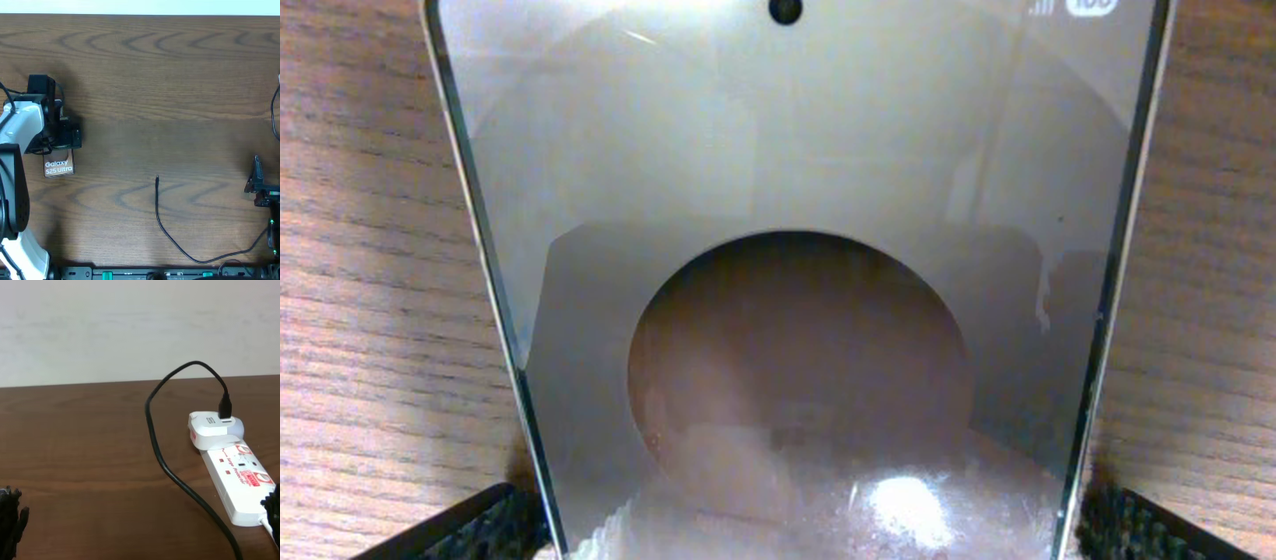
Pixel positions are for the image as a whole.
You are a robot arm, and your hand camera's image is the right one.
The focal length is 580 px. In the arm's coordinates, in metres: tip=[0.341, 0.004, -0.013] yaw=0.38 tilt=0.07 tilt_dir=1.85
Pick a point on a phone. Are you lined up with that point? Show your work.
Phone: pixel (810, 209)
Spot straight below the gripper: (808, 520)
Gap right in the image ≈ 0.000 m
Gap up in the image ≈ 0.054 m
Image right, in the arm's axes = (cos(yaw), sin(yaw)) = (cos(0.38), sin(0.38)) = (0.929, 0.371)
Image up, in the arm's axes = (-sin(yaw), cos(yaw)) = (-0.371, 0.929)
Move = gap right × image right + gap up × image up = 0.000 × (0.929, 0.371) + 0.054 × (-0.371, 0.929) = (-0.020, 0.050) m
Target = tip + move = (0.341, 0.004) + (-0.020, 0.050) = (0.321, 0.054) m
Length of the move = √((-0.020)² + 0.050²) = 0.054 m
Lined up (within 0.02 m)? 0.054 ≥ 0.02, so no
